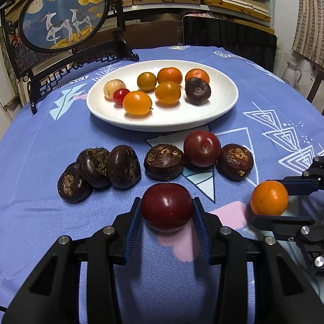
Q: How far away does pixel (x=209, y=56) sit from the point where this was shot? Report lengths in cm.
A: Pixel (x=209, y=56) has a depth from the camera of 41.6 cm.
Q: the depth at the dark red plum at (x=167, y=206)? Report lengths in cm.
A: The dark red plum at (x=167, y=206) is at a depth of 9.8 cm.
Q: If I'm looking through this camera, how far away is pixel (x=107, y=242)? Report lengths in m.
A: Along the camera's viewing axis, pixel (x=107, y=242) is 0.068 m out.
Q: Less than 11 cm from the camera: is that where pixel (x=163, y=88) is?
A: no
